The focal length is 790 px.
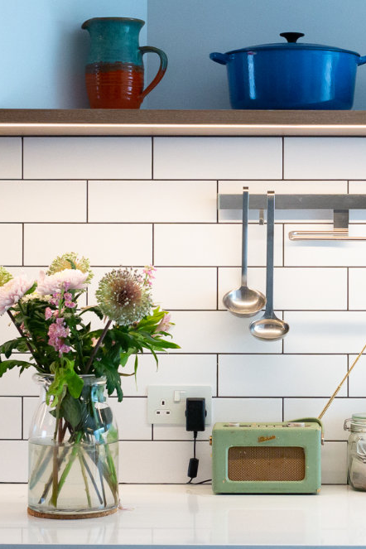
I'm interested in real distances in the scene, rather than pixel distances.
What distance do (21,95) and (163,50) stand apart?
352 mm

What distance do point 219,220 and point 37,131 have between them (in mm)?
442

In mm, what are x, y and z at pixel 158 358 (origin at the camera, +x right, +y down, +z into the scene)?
(-55, 188, 1788)

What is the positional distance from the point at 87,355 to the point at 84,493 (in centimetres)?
25

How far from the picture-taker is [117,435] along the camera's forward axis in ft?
5.00

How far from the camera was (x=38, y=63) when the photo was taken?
61.3 inches

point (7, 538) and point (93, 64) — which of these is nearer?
point (7, 538)

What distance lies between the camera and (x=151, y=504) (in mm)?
1566

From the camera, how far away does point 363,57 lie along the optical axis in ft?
5.14

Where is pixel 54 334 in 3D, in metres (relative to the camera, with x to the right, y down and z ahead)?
(-0.23, 0.11, 1.39)

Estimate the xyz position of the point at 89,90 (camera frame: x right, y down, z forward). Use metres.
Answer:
(-0.19, -0.37, 1.58)

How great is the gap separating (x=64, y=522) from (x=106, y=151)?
0.80 metres

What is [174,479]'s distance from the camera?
5.80ft

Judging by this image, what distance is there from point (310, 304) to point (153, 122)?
56cm

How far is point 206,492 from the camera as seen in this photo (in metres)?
1.68

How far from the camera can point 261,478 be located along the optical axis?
1.64 metres

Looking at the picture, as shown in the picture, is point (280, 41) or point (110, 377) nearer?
point (110, 377)

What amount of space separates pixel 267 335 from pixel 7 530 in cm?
68

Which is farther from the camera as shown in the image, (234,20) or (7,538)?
(234,20)

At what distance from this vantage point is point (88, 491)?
146 cm

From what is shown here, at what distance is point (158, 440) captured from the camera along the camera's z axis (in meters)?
1.78
